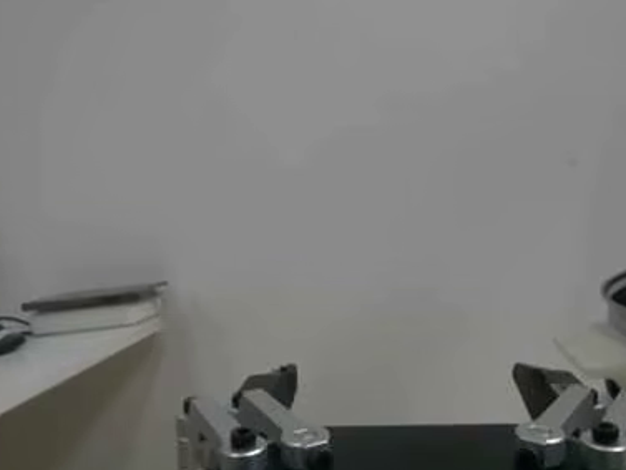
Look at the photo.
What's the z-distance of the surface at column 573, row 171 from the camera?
around 593 mm

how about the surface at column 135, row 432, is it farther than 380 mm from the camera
yes

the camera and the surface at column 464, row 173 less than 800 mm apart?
yes

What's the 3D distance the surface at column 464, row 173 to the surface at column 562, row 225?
around 128 mm

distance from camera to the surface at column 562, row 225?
around 599 mm

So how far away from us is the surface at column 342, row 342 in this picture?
around 649 mm

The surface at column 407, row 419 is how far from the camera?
around 641 mm

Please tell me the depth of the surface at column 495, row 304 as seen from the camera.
around 617 mm

